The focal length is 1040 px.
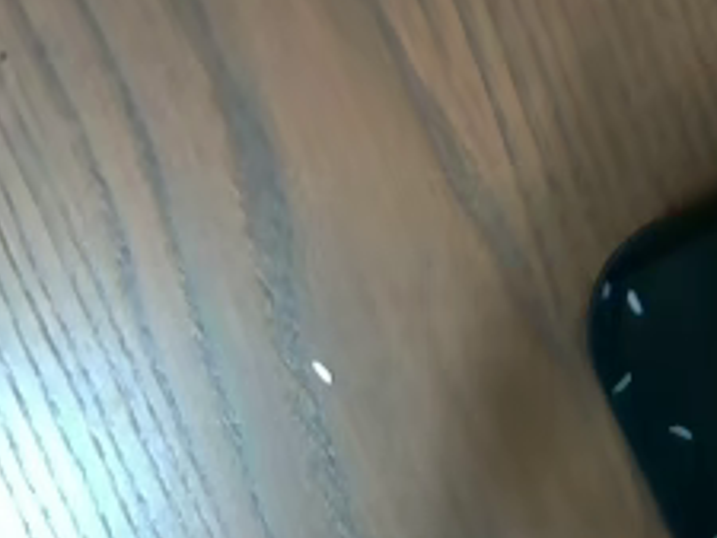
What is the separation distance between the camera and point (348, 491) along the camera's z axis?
0.258m

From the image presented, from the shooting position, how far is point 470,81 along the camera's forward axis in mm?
263

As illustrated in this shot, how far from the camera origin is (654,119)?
0.262m

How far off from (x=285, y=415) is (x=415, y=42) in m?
0.098

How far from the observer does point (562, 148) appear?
0.262m

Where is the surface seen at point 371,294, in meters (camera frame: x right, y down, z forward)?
(0.004, 0.007, 0.260)

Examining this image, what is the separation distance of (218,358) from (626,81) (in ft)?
0.408

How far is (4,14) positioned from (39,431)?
10.1 cm

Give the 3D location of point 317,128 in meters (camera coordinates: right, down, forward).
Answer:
(-0.009, -0.034, 0.262)

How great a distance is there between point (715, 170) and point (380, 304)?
9.3 cm

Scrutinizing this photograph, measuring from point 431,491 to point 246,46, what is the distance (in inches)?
4.71

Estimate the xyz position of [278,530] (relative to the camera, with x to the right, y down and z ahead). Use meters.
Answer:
(-0.019, 0.065, 0.258)

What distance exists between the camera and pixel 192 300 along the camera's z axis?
26.0 centimetres

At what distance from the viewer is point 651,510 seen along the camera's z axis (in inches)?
10.15

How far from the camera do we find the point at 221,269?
261mm

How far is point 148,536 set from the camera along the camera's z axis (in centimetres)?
25.8

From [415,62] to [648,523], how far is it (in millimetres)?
132

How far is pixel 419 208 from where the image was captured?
26.1 centimetres
